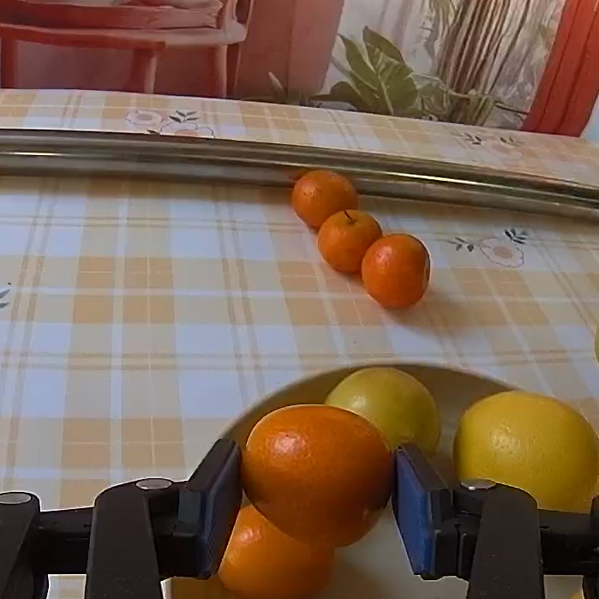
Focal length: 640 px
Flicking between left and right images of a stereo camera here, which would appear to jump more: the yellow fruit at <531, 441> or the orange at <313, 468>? The orange.
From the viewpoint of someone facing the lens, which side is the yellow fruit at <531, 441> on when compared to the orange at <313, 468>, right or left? Left.
